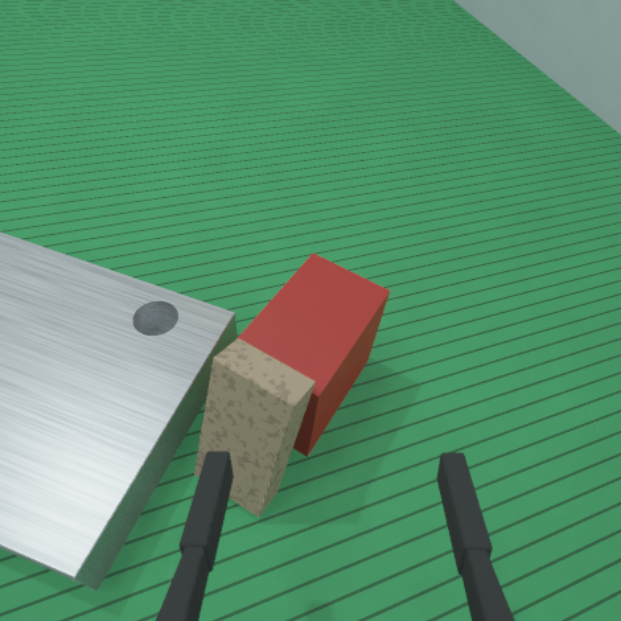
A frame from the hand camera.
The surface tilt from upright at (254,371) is 72°.
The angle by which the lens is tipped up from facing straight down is 39°.
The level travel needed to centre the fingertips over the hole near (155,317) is 14.0 cm.
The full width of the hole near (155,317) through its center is 2.5 cm.
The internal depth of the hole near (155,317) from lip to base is 2.5 cm.
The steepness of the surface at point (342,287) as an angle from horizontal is 0°.
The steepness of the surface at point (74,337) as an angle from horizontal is 0°.
